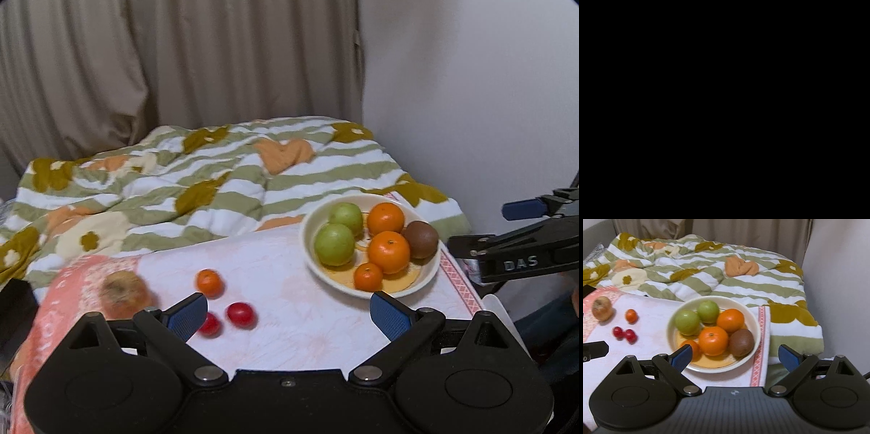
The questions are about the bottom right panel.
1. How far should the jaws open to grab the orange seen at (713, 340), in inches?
2.2 inches or so.
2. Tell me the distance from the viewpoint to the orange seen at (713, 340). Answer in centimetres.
Approximately 26.3 centimetres.
